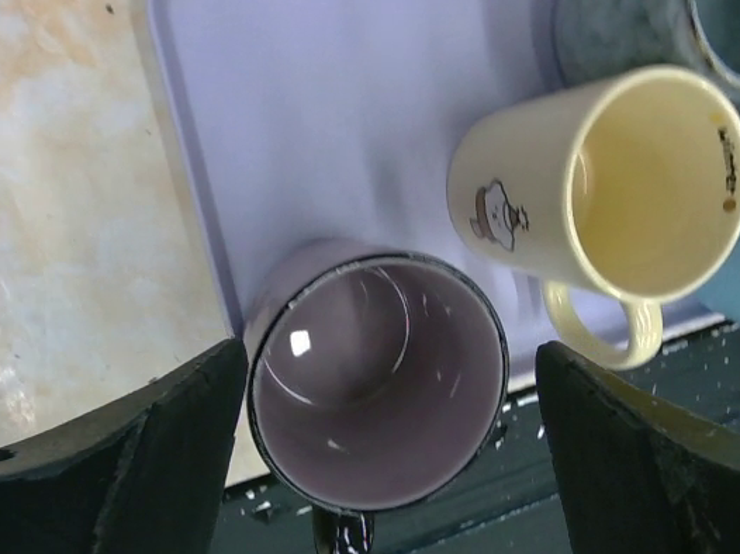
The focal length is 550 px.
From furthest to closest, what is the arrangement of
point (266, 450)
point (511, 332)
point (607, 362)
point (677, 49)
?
point (511, 332), point (607, 362), point (677, 49), point (266, 450)

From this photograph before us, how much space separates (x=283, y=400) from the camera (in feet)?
0.774

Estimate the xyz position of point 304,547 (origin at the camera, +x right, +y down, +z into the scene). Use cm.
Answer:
(-3.3, 13.5, 27.2)

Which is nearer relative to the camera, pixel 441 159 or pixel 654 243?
pixel 654 243

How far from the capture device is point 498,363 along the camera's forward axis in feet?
0.620

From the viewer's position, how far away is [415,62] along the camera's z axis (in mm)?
250

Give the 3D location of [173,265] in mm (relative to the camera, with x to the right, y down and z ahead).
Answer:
(-84, -5, 239)

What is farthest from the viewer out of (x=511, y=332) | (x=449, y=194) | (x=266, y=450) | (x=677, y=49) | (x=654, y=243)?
(x=511, y=332)

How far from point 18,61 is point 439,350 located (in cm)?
19.8

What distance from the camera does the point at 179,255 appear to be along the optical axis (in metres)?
0.239

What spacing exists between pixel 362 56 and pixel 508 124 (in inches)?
2.84

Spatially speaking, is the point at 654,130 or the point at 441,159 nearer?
the point at 654,130

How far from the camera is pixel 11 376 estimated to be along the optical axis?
229 millimetres

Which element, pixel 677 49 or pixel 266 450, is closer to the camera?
pixel 266 450

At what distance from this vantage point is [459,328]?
0.207 metres

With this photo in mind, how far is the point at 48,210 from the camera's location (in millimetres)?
223

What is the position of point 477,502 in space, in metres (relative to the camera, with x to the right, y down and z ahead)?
(0.059, 0.123, 0.294)

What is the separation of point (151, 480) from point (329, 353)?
15.6cm

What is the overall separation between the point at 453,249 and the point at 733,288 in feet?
0.464

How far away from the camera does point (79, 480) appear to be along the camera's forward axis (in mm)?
72

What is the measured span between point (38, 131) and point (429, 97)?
163 millimetres

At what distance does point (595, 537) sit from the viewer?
0.105m

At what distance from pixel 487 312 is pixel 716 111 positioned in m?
0.107
